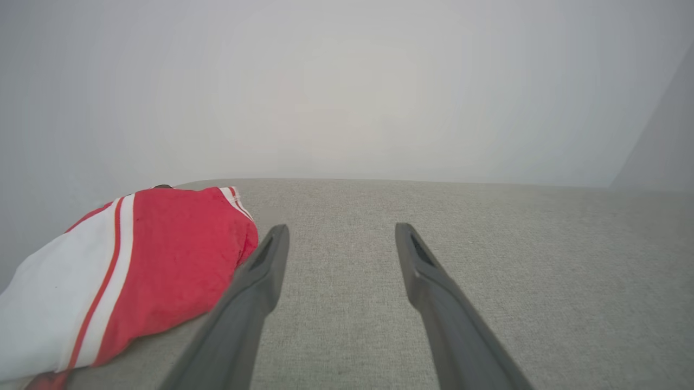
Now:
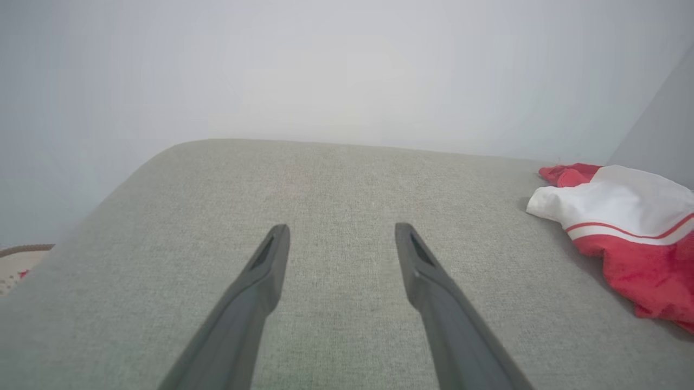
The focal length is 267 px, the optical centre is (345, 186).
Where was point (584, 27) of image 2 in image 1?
[571, 49]
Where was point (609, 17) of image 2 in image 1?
[596, 37]
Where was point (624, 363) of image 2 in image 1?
out of view
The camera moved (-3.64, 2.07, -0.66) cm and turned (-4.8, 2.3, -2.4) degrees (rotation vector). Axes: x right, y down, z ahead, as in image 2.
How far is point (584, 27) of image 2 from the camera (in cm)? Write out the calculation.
In image 1: (571, 49)
Lens distortion: too large to triangulate
Depth ≈ 44.4 cm
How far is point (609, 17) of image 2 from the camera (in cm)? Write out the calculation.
In image 1: (596, 37)
Lens distortion: too large to triangulate
Depth ≈ 43.4 cm
